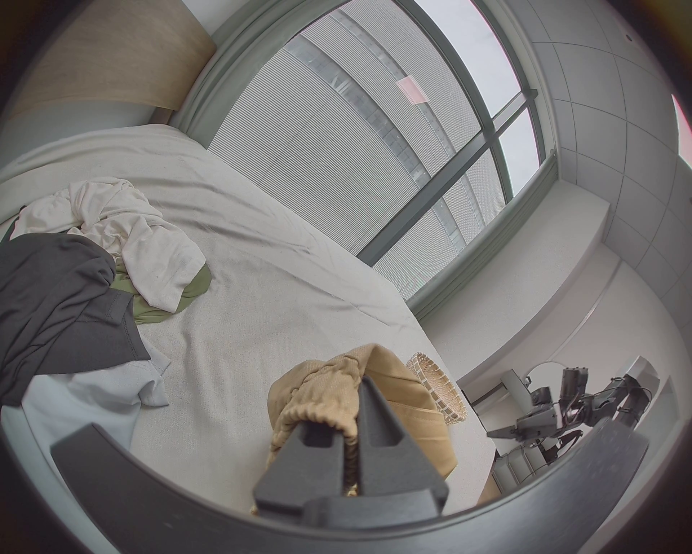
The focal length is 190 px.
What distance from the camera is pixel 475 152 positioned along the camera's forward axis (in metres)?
1.11

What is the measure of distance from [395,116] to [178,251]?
139.8cm

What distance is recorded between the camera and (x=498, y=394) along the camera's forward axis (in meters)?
1.48

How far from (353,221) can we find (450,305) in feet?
4.59

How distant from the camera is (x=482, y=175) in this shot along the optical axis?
128.7 cm

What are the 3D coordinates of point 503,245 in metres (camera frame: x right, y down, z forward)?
(1.742, -0.344, 1.648)

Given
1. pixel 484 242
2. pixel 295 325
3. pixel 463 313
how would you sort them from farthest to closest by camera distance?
pixel 463 313 > pixel 484 242 > pixel 295 325

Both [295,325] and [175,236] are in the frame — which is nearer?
[175,236]

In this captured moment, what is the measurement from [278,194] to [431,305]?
1.74 metres

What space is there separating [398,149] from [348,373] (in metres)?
1.46

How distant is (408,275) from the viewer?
1.70 metres

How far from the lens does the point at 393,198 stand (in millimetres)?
1348

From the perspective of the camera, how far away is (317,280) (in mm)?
613

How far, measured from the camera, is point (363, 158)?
3.631 feet

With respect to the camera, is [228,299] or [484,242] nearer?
[228,299]

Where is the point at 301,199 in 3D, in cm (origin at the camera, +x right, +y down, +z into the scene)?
(-28.2, -50.8, 115.2)

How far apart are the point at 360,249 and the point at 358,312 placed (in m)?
0.94

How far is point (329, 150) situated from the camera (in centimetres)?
102.1

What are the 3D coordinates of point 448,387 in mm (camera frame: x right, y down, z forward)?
(391, 419, 586)

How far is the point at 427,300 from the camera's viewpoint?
1.80 metres

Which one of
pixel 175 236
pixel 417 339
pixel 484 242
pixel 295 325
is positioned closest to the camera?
pixel 175 236

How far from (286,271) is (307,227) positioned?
59.3 cm

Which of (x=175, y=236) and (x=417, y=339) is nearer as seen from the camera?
(x=175, y=236)
